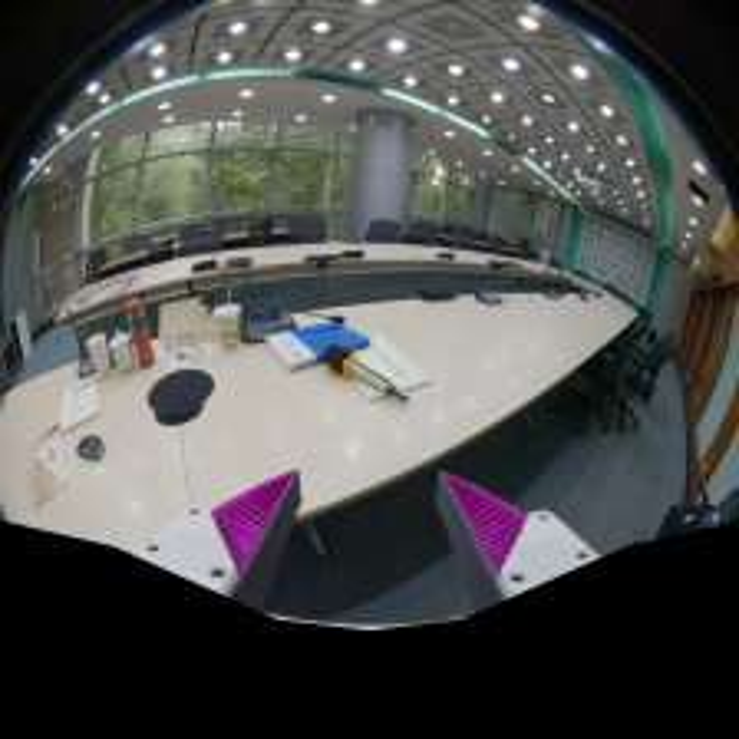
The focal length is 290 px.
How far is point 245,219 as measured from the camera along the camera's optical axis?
4.756 metres

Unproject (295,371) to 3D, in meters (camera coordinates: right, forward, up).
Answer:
(-0.215, 0.816, -0.007)

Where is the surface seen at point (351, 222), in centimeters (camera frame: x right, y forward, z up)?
(-30.5, 431.6, 239.4)

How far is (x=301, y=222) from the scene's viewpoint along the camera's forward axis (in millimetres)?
3303

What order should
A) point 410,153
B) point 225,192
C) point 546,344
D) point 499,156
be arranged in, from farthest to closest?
point 499,156, point 225,192, point 410,153, point 546,344

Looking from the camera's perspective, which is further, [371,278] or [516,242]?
[516,242]

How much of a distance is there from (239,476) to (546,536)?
537mm

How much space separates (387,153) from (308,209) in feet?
7.920

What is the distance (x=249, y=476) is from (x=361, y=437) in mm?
258

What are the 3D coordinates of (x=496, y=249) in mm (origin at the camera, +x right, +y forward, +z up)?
(2505, 4979, 2365)

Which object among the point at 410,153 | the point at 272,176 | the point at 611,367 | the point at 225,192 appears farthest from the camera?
the point at 272,176

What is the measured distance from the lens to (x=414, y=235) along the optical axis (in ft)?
13.739

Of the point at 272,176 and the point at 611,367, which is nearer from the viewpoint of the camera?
the point at 611,367

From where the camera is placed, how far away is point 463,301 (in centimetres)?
161.6

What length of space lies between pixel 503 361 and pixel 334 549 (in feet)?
3.420

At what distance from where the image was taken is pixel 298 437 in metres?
0.602

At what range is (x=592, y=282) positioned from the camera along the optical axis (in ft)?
20.508

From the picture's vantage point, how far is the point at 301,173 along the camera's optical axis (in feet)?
15.900

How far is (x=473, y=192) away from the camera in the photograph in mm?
7451

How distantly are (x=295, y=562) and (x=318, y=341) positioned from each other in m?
0.914

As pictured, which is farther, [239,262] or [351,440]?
[239,262]

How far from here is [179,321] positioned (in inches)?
34.24

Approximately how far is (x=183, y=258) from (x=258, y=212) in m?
3.379
